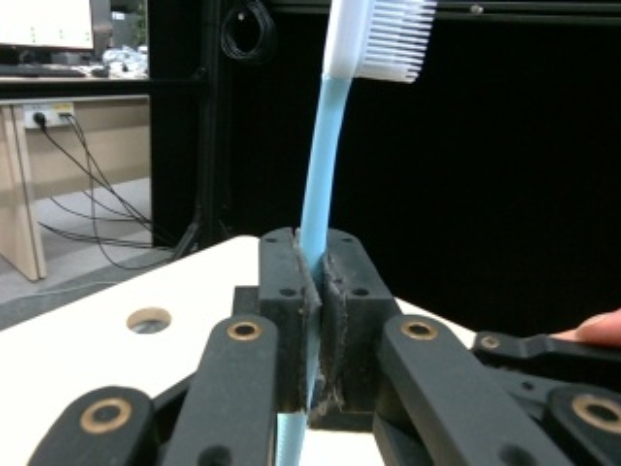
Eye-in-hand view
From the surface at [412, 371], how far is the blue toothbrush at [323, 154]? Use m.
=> 0.049 m
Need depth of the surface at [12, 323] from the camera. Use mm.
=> 1345 mm
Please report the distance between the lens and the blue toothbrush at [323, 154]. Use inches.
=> 3.6 in
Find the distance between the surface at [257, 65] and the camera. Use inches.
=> 49.3 in
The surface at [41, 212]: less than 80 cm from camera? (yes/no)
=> No
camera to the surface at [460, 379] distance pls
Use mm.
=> 61 mm
